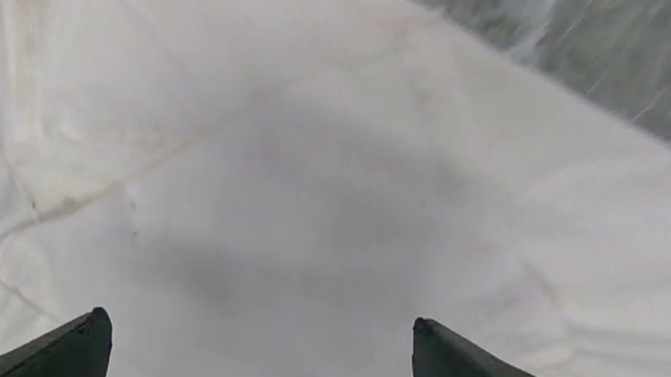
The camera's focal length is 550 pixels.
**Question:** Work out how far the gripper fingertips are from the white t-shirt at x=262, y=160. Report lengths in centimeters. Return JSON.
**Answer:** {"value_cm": 9.9}

